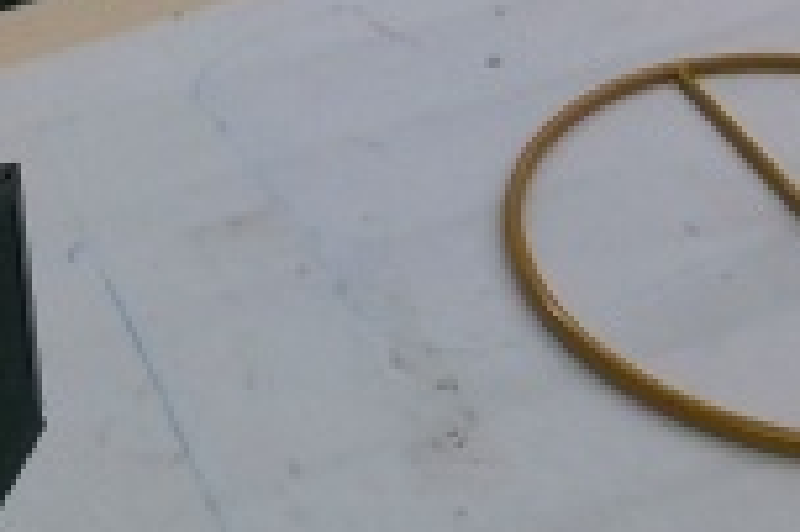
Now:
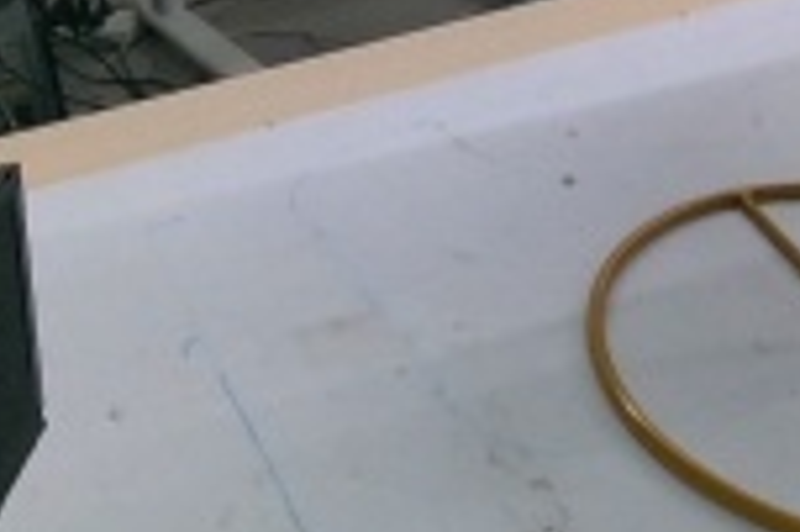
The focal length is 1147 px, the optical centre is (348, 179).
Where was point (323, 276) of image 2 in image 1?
[224, 172]
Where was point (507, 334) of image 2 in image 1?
[419, 226]
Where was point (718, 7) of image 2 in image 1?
out of view
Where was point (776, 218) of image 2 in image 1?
[712, 92]
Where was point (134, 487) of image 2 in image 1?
hidden
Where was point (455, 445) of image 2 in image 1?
[355, 346]
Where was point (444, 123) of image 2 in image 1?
[363, 6]
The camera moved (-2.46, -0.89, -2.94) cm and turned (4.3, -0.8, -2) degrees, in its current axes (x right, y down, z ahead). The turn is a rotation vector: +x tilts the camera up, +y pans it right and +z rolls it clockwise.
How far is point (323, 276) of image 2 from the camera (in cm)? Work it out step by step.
Same point in image 1: (224, 172)
Lens distortion: small
Without the rotation = (224, 172) rotated by (-4.3, 0.8, 2) degrees = (239, 254)
Parallax in x = 239 - 323 = -84 px
Pixels from centre = 239 - 348 = -109 px
Depth = (focal length * move right - pixels from centre * move ahead) / parallax = (1147 * (-2.46) - (-109) * (-2.94)) / (-84) = (-2821.62 - 320.46) / (-84) = -3142.08 / (-84) = 37.4 cm
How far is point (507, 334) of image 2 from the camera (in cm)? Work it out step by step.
Same point in image 1: (419, 226)
Lens distortion: small
Without the rotation = (419, 226) rotated by (-4.3, 0.8, 2) degrees = (432, 315)
Parallax in x = 432 - 507 = -75 px
Pixels from centre = 432 - 348 = 84 px
Depth = (focal length * move right - pixels from centre * move ahead) / parallax = (1147 * (-2.46) - 84 * (-2.94)) / (-75) = (-2821.62 - (-246.96)) / (-75) = -2574.66 / (-75) = 34.3 cm
